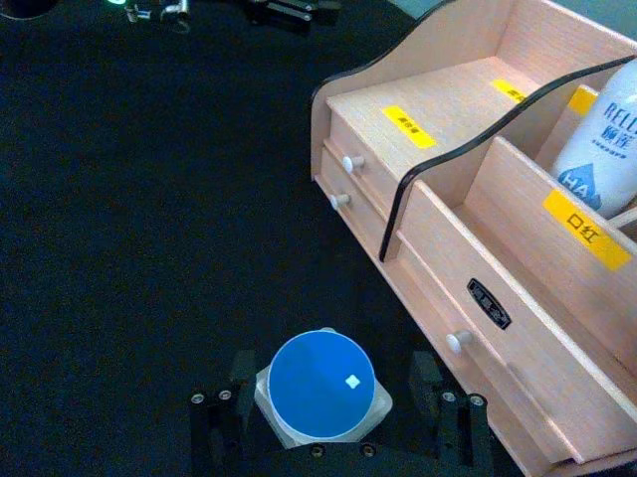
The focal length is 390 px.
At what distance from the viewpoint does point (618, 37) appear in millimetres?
259

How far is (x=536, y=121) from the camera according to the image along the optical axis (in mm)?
248

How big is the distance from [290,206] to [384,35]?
352mm

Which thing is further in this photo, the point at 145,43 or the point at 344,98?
the point at 145,43

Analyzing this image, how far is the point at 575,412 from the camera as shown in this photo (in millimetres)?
177

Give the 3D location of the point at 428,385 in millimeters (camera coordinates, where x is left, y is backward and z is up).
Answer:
(-42, -144, -54)

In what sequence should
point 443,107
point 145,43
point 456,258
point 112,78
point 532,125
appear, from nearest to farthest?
point 456,258 < point 532,125 < point 443,107 < point 112,78 < point 145,43

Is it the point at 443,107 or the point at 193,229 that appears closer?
the point at 443,107

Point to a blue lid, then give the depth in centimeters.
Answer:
(320, 387), 19.2 centimeters

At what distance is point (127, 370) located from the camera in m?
0.25

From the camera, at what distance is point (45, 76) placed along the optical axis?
17.39 inches

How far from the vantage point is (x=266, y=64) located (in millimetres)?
483

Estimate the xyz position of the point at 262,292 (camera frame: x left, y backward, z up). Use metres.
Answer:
(0.039, -0.286, -0.039)

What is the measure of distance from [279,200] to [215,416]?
23.3 cm

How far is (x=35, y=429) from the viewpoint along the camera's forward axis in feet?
0.74

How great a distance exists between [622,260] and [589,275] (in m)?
0.02

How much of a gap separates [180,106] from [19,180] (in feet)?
0.55

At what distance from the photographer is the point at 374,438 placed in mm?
228
